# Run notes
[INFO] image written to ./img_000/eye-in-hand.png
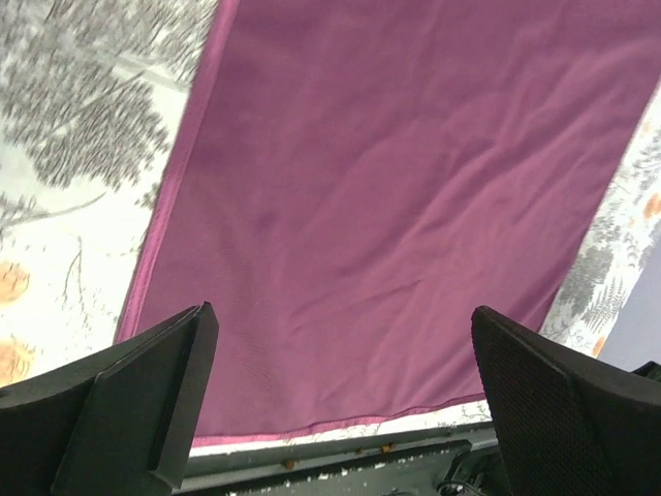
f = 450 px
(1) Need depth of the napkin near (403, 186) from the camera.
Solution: About 12.1 inches from the camera.
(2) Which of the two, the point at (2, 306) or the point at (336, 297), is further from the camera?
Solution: The point at (336, 297), by depth.
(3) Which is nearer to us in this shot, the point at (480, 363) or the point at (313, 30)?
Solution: I'd say the point at (480, 363).
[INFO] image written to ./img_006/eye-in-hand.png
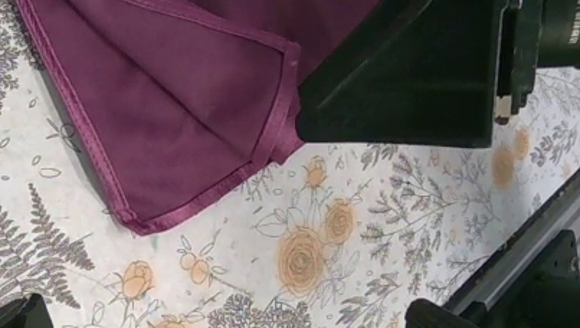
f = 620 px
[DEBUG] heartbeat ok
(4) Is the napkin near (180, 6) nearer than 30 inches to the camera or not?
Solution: Yep.
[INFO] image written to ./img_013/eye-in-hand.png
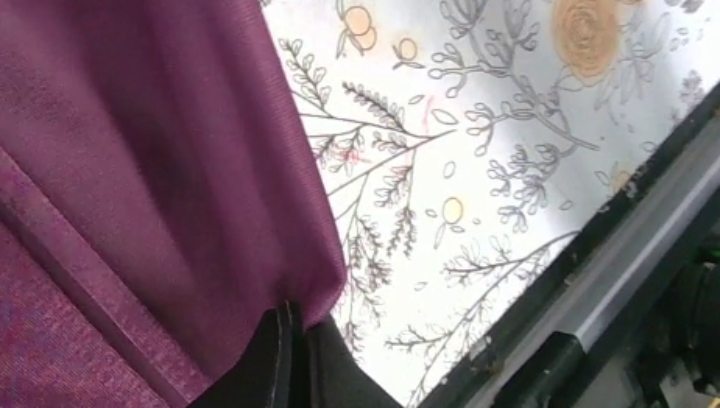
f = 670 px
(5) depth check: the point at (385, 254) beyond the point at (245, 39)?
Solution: Yep.
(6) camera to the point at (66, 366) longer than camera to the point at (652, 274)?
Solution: Nope.
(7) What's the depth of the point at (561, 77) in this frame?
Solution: I'd estimate 10.2 inches.
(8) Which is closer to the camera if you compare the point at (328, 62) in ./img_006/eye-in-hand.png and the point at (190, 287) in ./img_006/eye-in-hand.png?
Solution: The point at (328, 62) in ./img_006/eye-in-hand.png is in front.
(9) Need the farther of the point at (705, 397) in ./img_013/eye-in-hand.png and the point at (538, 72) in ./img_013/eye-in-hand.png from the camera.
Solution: The point at (705, 397) in ./img_013/eye-in-hand.png sits farther back.
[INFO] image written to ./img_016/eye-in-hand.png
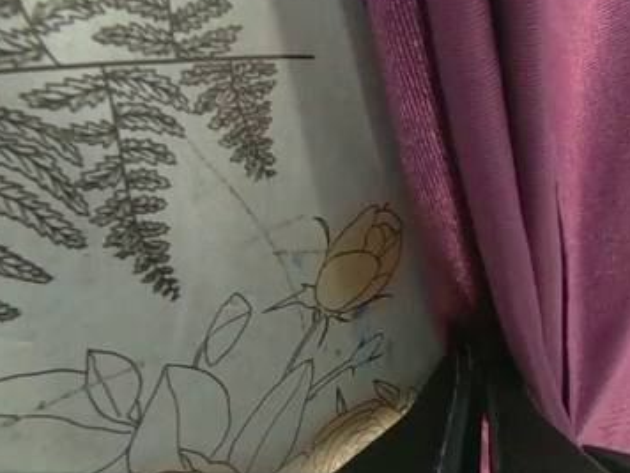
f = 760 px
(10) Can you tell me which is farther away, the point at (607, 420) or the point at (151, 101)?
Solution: The point at (607, 420) is further away.
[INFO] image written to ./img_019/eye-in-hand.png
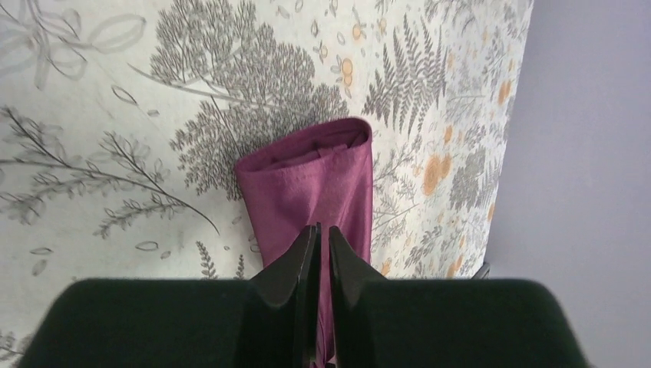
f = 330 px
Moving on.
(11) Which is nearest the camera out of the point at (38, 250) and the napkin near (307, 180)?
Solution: Looks like the point at (38, 250).
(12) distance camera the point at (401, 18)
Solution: About 9.8 inches.
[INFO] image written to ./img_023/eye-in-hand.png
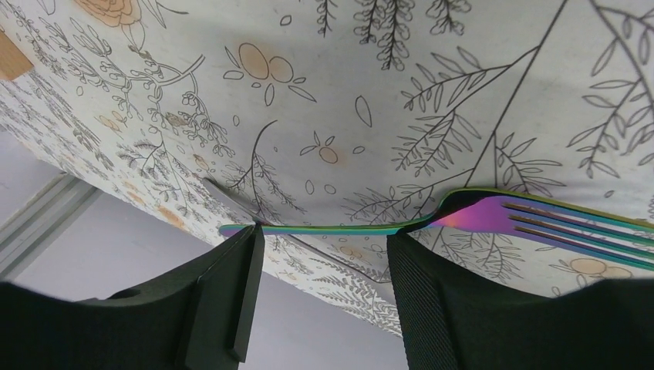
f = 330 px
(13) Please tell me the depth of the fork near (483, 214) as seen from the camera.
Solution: 4.3 inches from the camera.
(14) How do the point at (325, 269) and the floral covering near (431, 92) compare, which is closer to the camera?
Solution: The floral covering near (431, 92) is closer.
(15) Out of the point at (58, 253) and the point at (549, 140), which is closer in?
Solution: Going with the point at (549, 140).
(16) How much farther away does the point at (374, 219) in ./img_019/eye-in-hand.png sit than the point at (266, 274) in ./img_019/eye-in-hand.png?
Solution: 7.5 inches.
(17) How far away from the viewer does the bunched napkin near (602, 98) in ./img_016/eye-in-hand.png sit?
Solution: The bunched napkin near (602, 98) in ./img_016/eye-in-hand.png sits about 5.3 inches away.
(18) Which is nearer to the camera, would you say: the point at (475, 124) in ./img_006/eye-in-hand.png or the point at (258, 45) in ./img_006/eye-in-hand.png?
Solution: The point at (475, 124) in ./img_006/eye-in-hand.png is nearer.
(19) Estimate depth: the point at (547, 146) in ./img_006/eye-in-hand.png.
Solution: 24.7 inches from the camera.
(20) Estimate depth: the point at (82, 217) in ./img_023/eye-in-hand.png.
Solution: About 14.9 inches.
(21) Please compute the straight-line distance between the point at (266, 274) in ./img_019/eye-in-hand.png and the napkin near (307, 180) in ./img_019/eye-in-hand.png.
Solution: About 2.8 inches, straight-line.
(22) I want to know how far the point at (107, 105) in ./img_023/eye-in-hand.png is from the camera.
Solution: Looks like 7.0 inches.
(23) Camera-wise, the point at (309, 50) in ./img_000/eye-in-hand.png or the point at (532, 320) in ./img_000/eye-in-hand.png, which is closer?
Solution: Should be the point at (309, 50) in ./img_000/eye-in-hand.png.
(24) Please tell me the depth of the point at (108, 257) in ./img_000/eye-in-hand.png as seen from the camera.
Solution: Roughly 8.3 inches from the viewpoint.
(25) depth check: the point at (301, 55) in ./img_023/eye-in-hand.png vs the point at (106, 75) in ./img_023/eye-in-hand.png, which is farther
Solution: The point at (106, 75) in ./img_023/eye-in-hand.png, by depth.
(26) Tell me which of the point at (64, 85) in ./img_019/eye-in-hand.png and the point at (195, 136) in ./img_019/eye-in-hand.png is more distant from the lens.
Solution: Probably the point at (195, 136) in ./img_019/eye-in-hand.png.
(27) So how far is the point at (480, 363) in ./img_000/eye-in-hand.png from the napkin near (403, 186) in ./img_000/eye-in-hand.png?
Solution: 7.4 inches
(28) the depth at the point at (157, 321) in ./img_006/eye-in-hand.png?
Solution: The depth is 12.0 inches.
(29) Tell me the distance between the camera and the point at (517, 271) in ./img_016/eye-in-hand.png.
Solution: I'd say 5.0 inches.
